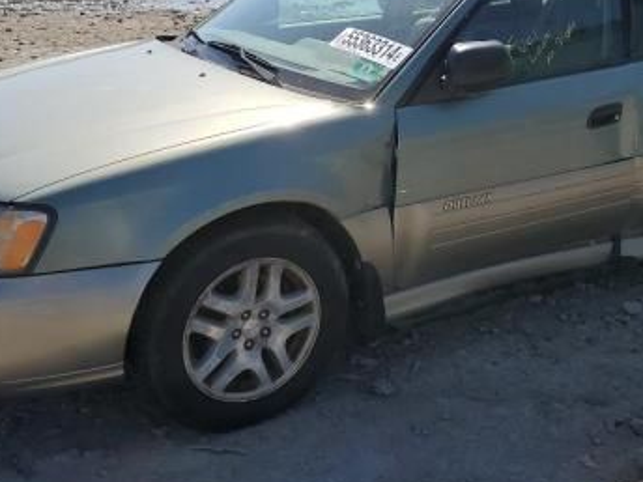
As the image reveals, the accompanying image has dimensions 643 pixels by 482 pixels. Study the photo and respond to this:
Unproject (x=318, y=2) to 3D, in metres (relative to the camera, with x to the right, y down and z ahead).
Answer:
(-0.01, -1.02, 4.27)

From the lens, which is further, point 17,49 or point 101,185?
point 17,49

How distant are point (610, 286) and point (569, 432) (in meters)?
1.29

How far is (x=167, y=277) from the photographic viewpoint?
3.16 metres

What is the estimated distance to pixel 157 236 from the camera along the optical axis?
10.1 ft

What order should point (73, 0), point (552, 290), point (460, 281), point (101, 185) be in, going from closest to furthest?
point (101, 185) < point (460, 281) < point (552, 290) < point (73, 0)

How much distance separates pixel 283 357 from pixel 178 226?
2.08ft

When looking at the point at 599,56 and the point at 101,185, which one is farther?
the point at 599,56

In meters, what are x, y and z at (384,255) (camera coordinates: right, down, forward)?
(0.22, 0.05, 3.57)

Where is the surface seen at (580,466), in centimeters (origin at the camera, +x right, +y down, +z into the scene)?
(84, 72, 326)

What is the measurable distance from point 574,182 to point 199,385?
1.68 m

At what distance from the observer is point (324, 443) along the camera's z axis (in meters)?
3.39

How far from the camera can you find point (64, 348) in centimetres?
307

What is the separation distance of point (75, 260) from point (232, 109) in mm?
785

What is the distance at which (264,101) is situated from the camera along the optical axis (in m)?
3.52

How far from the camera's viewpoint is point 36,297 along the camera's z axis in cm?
300

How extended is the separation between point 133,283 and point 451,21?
4.96 feet

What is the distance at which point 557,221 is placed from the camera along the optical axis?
397cm

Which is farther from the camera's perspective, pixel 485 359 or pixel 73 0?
pixel 73 0

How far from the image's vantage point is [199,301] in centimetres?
322

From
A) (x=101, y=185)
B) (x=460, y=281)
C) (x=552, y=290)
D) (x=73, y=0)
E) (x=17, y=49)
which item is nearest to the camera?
(x=101, y=185)

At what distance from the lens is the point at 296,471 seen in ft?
10.6

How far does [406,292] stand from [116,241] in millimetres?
1130
